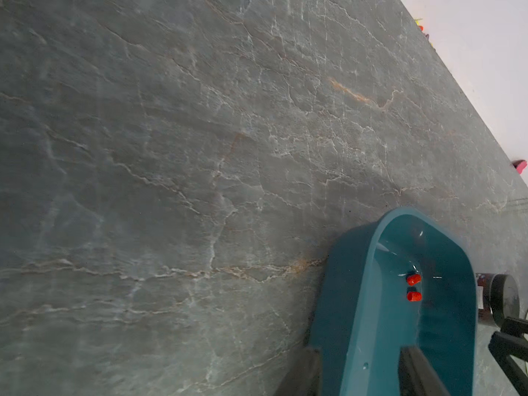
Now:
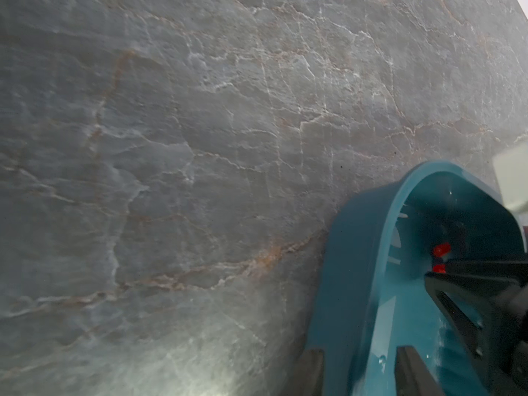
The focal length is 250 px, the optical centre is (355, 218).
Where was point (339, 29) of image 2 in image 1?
[354, 124]
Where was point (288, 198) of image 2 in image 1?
[314, 228]
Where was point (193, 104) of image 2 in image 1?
[268, 163]
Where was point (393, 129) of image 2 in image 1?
[386, 190]
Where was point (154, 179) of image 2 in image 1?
[241, 205]
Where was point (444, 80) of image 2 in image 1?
[422, 159]
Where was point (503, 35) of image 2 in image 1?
[465, 131]
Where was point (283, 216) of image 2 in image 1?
[310, 239]
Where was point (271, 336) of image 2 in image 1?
[294, 326]
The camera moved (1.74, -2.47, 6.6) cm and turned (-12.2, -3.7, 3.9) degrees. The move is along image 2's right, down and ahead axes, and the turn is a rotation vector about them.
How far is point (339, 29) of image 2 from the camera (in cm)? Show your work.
Same point in image 1: (354, 124)
Lens distortion: small, but non-square pixels can throw off triangulation
Depth by eye ≈ 16.8 cm
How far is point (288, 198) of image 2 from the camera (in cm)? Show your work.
Same point in image 1: (314, 228)
Lens distortion: small
Corrected for the turn = (314, 228) rotated by (12.2, 3.7, -3.9) degrees = (329, 177)
Disparity in x = 329 - 288 = 41 px
Pixels from centre = 329 - 355 = -26 px
Depth = (focal length * move right - pixels from centre * move ahead) / disparity = (250 * 1.74 - (-26) * 6.6) / 41 = (435 - (-171.6)) / 41 = 606.6 / 41 = 14.8 cm
